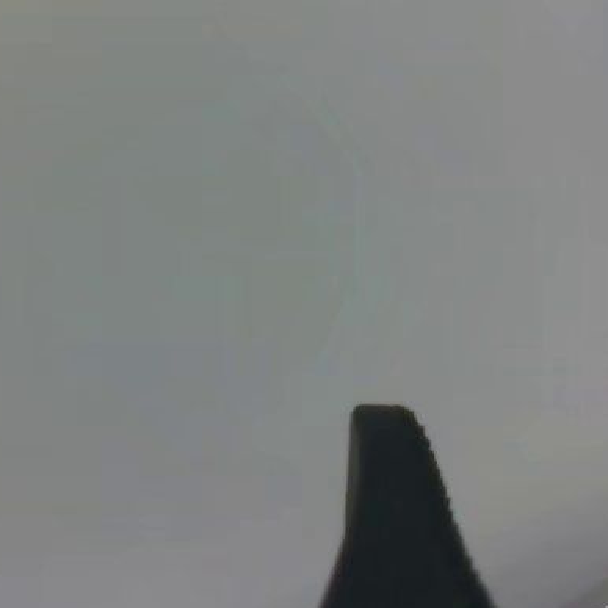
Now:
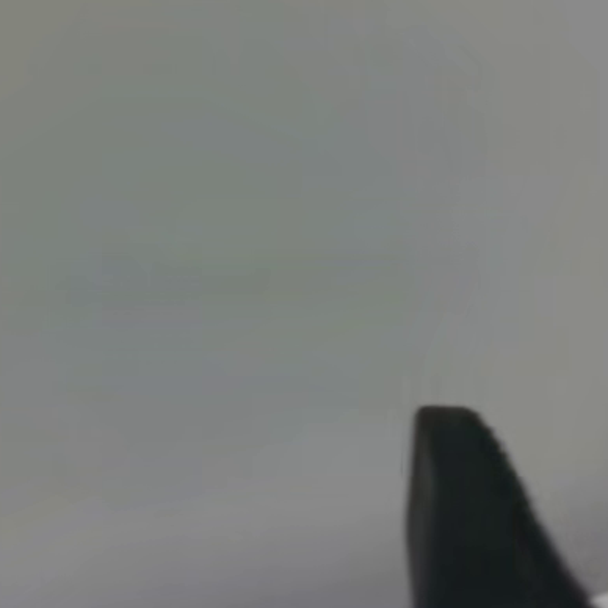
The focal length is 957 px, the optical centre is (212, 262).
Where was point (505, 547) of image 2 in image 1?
on the gripper
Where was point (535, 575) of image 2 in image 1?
on the gripper
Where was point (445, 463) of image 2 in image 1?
on the gripper
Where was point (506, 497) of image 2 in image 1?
on the gripper
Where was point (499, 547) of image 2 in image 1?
on the gripper
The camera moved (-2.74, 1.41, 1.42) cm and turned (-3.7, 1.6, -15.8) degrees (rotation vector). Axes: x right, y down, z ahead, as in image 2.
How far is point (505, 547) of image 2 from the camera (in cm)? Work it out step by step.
In image 1: it moves with the camera, so can't triangulate
Estimated depth ~ 9.0 cm
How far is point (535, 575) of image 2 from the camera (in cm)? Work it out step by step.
In image 1: it moves with the camera, so can't triangulate
Estimated depth ~ 8.4 cm
